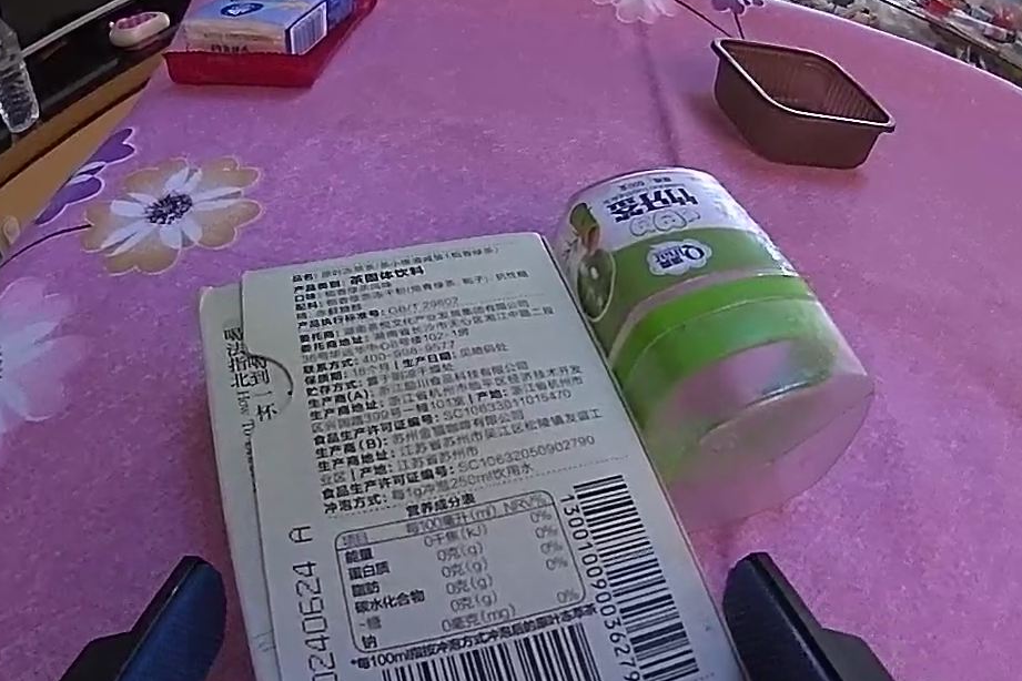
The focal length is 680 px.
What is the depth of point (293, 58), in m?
0.251
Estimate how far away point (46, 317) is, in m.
0.178
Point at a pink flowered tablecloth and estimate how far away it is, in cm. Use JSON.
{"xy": [971, 323], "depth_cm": 19.3}
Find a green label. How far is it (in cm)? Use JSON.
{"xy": [705, 334], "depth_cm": 12.0}
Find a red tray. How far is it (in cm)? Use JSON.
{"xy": [261, 68], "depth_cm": 25.6}
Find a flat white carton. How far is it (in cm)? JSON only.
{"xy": [472, 500], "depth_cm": 11.3}
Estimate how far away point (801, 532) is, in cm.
14.4
